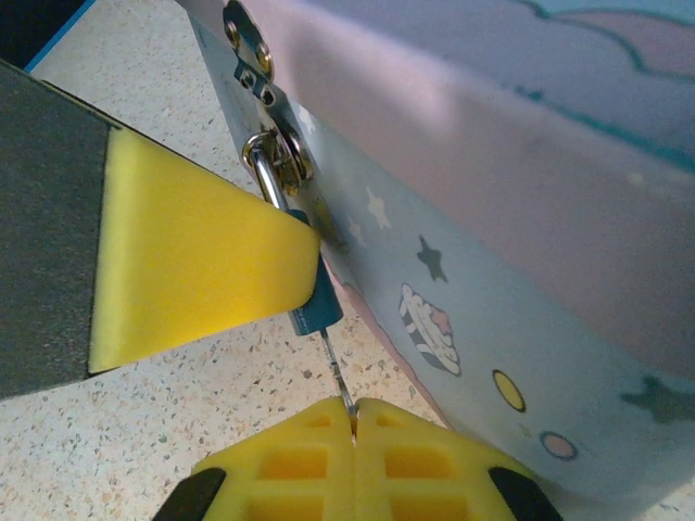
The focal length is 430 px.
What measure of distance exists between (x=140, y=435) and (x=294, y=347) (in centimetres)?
8.1

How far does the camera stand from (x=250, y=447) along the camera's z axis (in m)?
0.070

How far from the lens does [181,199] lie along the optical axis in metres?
0.063

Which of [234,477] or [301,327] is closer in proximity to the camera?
[234,477]

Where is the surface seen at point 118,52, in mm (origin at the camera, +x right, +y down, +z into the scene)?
(-230, -212, 420)

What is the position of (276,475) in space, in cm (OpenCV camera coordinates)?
(-1.2, 3.6, 7.2)

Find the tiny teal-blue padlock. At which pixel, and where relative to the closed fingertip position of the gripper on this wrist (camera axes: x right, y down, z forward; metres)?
[317, 305], offset (-0.008, -0.027, -0.008)

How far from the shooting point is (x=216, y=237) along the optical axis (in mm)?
67

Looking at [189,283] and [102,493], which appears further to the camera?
[102,493]

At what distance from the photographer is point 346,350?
16.2cm

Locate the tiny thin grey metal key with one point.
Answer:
(338, 375)

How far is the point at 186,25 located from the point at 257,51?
376mm

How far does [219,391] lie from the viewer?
178mm

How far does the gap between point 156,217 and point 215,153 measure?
21.8 cm

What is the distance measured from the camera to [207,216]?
0.066m

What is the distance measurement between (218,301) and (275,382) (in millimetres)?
108

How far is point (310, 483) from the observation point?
2.38 inches

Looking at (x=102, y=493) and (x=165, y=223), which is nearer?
(x=165, y=223)

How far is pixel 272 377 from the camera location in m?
0.170
